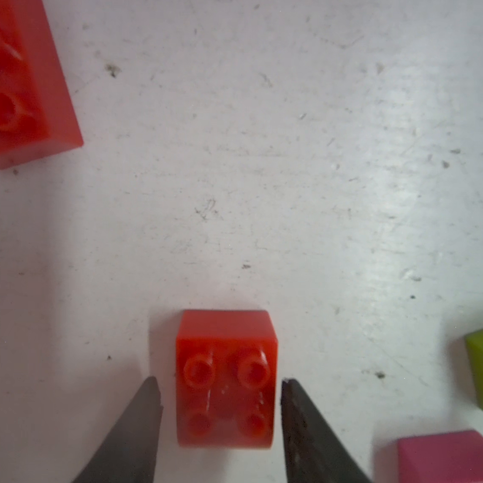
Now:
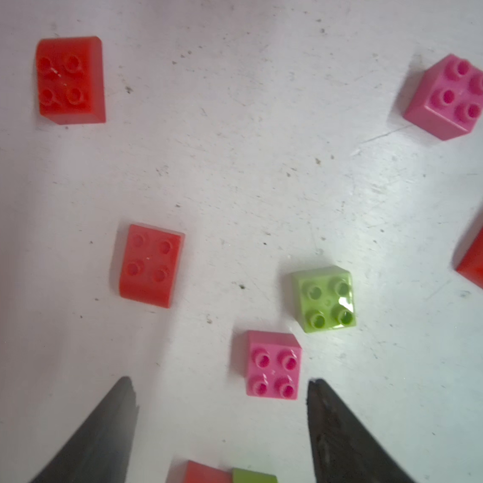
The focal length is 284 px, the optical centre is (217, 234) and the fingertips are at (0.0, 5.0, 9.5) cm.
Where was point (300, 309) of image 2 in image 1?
out of view
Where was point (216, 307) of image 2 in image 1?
[340, 414]
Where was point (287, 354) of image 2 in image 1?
out of view
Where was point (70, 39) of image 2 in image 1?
out of view
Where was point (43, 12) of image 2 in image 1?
out of view
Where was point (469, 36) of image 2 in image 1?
out of view
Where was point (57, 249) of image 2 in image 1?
[56, 380]
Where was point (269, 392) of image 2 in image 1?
out of view
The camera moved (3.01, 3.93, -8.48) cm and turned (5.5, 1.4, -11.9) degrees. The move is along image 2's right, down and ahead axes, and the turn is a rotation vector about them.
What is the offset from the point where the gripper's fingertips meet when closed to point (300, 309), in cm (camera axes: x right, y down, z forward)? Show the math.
Same point in image 1: out of view, so can't triangulate
Depth by eye ≈ 17.4 cm
Right of the camera ≈ 5.1 cm
Down from the camera ≈ 4.3 cm
Offset = (right, down, depth) - fingertips = (5.1, 4.3, 17.4) - (0.0, 5.0, 9.5) = (5.1, -0.7, 7.9) cm
Would the fingertips close on that exact spot? no
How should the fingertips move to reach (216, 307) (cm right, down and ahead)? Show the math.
Same point in image 1: (340, 414)
Lens distortion: small
Without the rotation = (340, 414) rotated by (-5.5, -1.4, 11.9) degrees = (296, 476)
Parallax in y = 476 - 307 = 169 px
Pixels from centre = 476 - 234 = 242 px
Depth = (focal length * move down - pixels from centre * move ahead) / parallax = (284 * 3.93 - 242 * (-8.48)) / 169 = (1116.12 - (-2052.16)) / 169 = 3168.28 / 169 = 18.7 cm
Right of the camera ≈ 0.0 cm
Down from the camera ≈ 4.5 cm
Offset = (right, down, depth) - fingertips = (0.0, 4.5, 18.7) - (0.0, 5.0, 9.5) = (0.0, -0.5, 9.2) cm
Would the fingertips close on that exact spot? no
